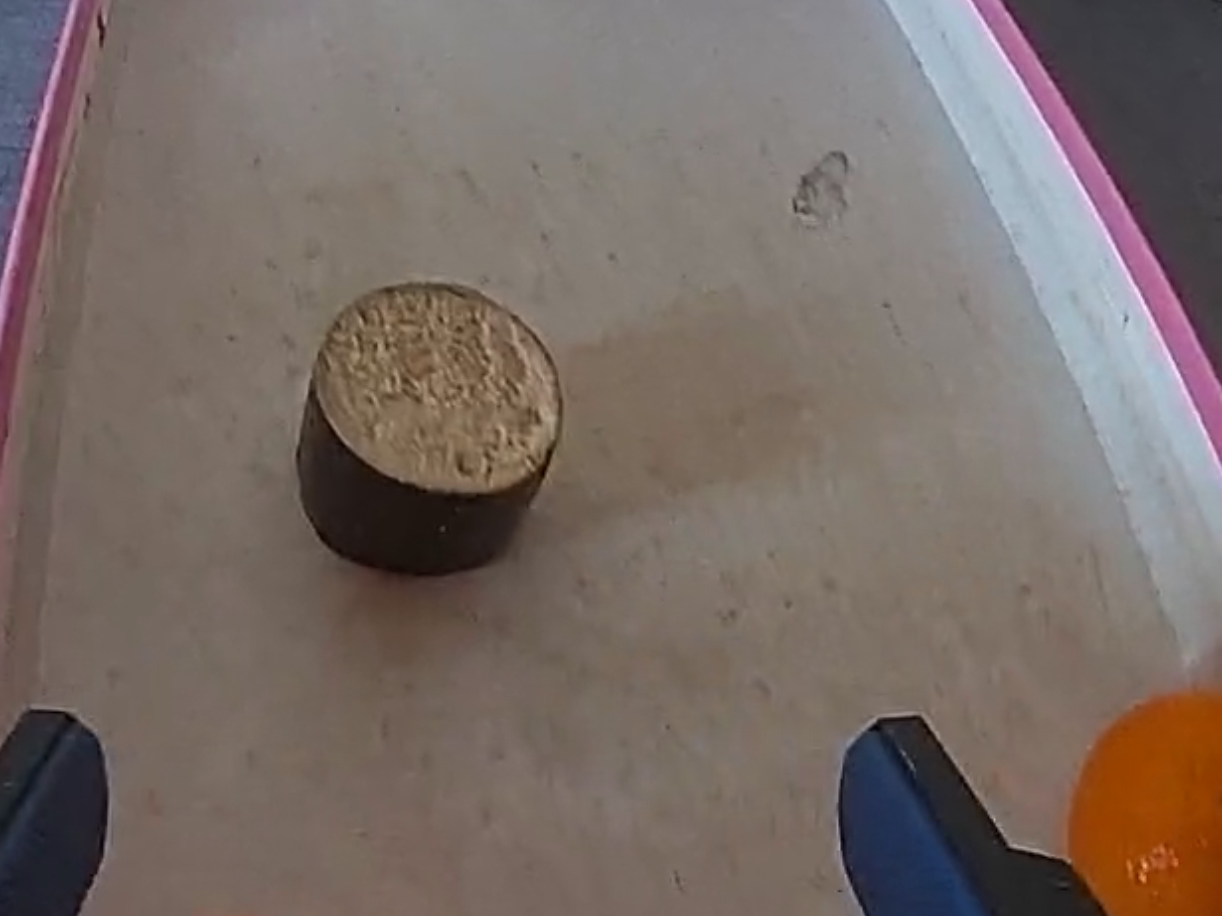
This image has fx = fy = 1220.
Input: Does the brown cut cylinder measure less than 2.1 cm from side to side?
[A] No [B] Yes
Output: [A] No
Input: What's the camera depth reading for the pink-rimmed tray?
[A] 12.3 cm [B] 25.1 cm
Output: [B] 25.1 cm
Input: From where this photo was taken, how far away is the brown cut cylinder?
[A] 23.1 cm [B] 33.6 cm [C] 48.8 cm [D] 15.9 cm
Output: [D] 15.9 cm
